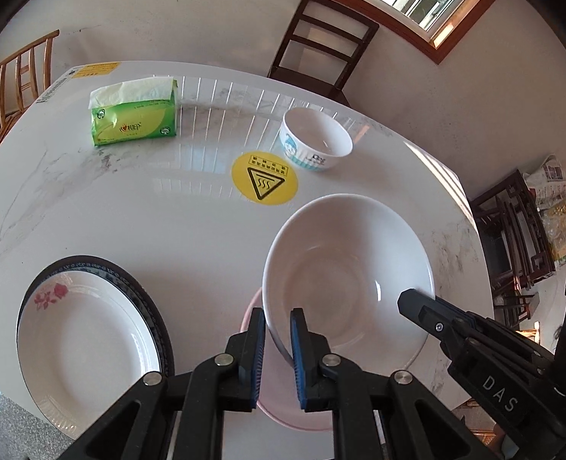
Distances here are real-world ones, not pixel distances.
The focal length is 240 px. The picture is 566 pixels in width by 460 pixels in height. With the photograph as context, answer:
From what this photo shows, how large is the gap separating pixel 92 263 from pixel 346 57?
1129mm

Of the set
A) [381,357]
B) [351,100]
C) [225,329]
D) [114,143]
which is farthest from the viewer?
[351,100]

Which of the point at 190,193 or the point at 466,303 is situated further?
the point at 466,303

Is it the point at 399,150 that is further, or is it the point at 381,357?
the point at 399,150

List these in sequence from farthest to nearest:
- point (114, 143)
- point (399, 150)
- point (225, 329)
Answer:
1. point (399, 150)
2. point (114, 143)
3. point (225, 329)

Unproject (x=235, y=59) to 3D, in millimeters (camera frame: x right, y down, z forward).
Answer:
(-207, -782, 841)

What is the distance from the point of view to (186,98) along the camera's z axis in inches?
14.02

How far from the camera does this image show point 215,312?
8.86 inches

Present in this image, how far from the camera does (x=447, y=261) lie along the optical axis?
41.4cm

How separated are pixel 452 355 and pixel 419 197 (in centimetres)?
48.6

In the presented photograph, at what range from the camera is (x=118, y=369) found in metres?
0.160

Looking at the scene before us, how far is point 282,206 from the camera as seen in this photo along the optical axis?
316 millimetres

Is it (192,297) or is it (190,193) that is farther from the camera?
(190,193)

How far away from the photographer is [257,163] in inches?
13.21

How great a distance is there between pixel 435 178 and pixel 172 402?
729 mm

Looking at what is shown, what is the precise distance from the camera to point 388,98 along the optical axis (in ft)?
3.315

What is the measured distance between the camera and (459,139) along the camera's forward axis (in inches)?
45.80

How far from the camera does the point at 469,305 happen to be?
1.288 feet

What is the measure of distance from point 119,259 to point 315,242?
0.690 feet

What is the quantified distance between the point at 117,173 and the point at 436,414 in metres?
0.365

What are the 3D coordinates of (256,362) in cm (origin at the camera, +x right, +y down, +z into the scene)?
(-0.9, 4.7, 7.3)

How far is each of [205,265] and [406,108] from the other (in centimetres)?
133.5

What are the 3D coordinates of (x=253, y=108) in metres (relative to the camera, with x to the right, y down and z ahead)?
(-0.054, -0.231, 0.398)
